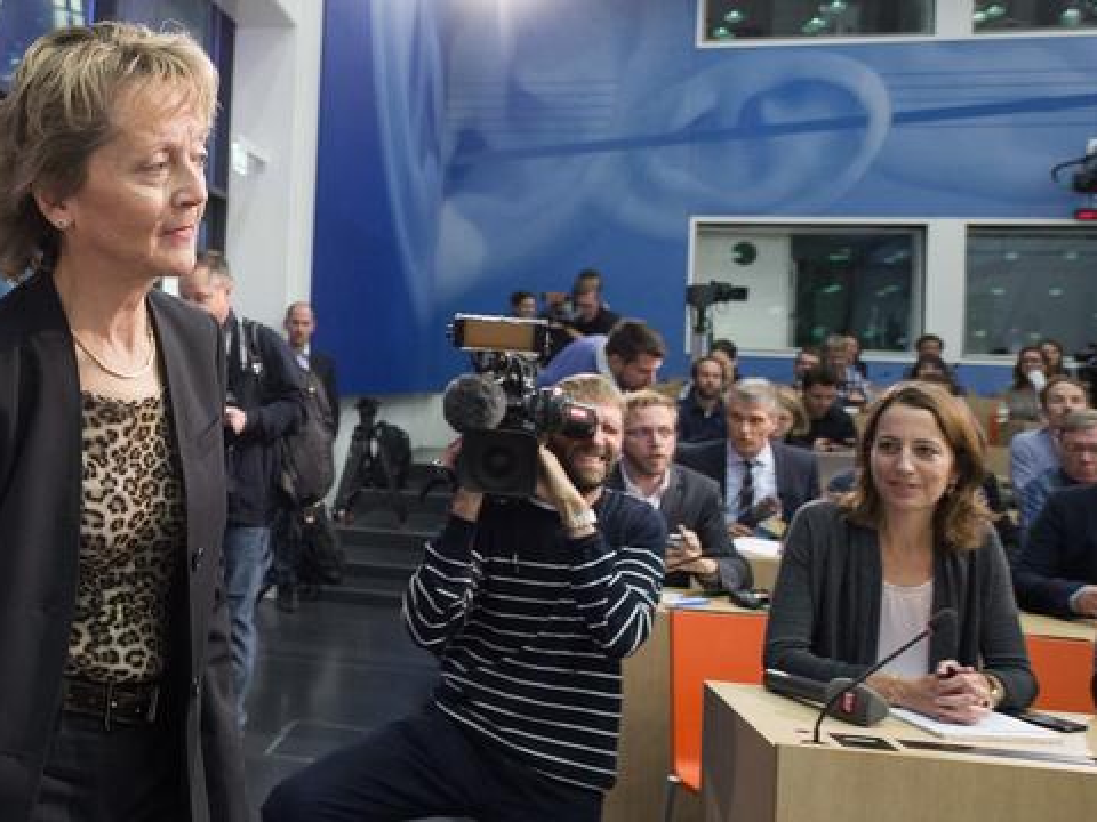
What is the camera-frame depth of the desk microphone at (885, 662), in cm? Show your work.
Edges: (810, 740), (948, 610)
Real size across the line of sight: about 31.5 cm
Size in pixels = sqrt((948 - 810)^2 + (740 - 610)^2) = 190 px
Focal length: about 1030 px
Distance from the camera = focal length * real size / size in pixels = 1030 * 31.5 / 190 = 170.8 cm
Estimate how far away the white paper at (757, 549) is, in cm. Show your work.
Edges: (733, 544), (782, 546)
Real size across the line of sight: about 16.8 cm
Size in pixels = sqrt((782 - 733)^2 + (546 - 544)^2) = 49 px
Distance from the camera = focal length * real size / size in pixels = 1030 * 16.8 / 49 = 353.1 cm
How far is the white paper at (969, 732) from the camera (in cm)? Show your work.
Edges: (889, 711), (1062, 737)
Real size across the line of sight: about 29.5 cm
Size in pixels = sqrt((1062 - 889)^2 + (737 - 711)^2) = 175 px
Distance from the camera = focal length * real size / size in pixels = 1030 * 29.5 / 175 = 173.6 cm
